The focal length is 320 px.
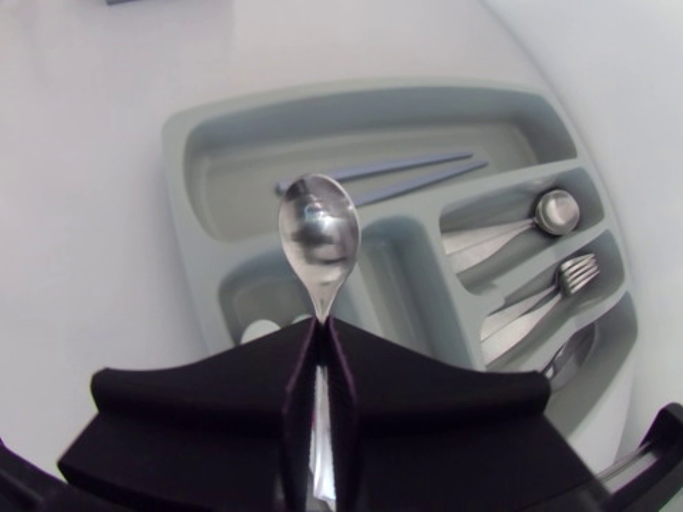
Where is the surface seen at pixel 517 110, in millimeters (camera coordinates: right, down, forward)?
(181, -145, 269)

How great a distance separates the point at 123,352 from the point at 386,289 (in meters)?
0.149

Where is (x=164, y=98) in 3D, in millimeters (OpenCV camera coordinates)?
(-123, -109, 182)

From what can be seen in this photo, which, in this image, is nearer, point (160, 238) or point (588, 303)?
point (160, 238)

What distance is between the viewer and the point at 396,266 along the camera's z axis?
0.181 m

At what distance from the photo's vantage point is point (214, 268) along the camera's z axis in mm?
137

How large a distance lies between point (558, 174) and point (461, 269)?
12.6 cm

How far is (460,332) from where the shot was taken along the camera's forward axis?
0.509ft

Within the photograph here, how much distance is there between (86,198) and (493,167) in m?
0.321

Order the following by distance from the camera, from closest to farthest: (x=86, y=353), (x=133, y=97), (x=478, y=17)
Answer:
1. (x=86, y=353)
2. (x=133, y=97)
3. (x=478, y=17)

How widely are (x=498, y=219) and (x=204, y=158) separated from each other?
228 mm

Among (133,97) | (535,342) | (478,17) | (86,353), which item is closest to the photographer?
(86,353)

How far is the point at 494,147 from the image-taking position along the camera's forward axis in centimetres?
27.7

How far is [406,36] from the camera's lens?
29.2cm

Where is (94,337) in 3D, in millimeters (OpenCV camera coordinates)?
(-132, 46, 133)

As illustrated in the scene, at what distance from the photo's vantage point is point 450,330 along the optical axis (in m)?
0.159

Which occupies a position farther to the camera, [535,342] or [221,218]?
[535,342]

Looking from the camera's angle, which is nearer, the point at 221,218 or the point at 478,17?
the point at 221,218

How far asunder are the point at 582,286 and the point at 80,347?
1.267ft

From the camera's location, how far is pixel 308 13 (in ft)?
0.830

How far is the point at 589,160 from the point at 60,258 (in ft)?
2.124

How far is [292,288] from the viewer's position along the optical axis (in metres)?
0.176

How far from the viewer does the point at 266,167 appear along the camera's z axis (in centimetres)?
19.4
